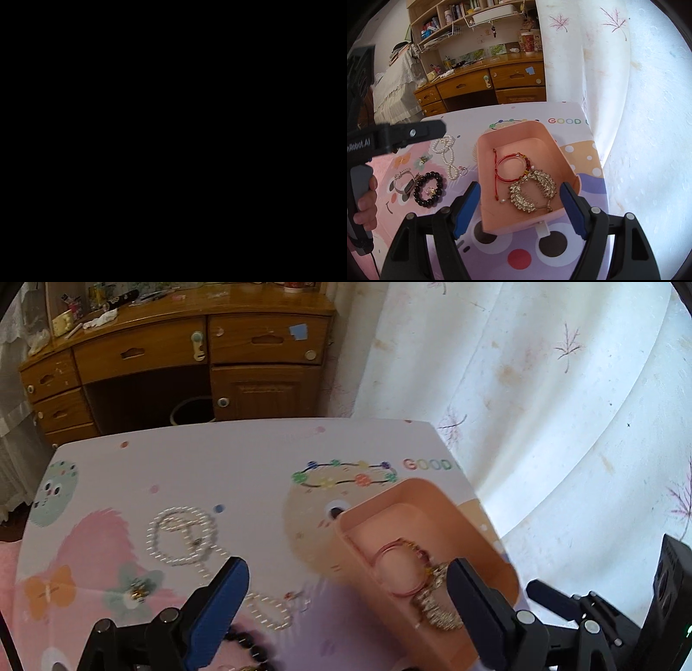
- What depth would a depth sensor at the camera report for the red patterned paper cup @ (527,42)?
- That's 67.9 centimetres.
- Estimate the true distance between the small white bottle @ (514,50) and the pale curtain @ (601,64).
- 103.5 centimetres
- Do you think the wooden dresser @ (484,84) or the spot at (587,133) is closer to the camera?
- The spot at (587,133), by the look of it.
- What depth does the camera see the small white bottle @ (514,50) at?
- Approximately 90.1 centimetres.
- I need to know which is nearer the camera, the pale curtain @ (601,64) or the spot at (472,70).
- It's the pale curtain @ (601,64).
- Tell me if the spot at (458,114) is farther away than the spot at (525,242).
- Yes.
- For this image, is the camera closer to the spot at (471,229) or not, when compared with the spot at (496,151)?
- Yes.
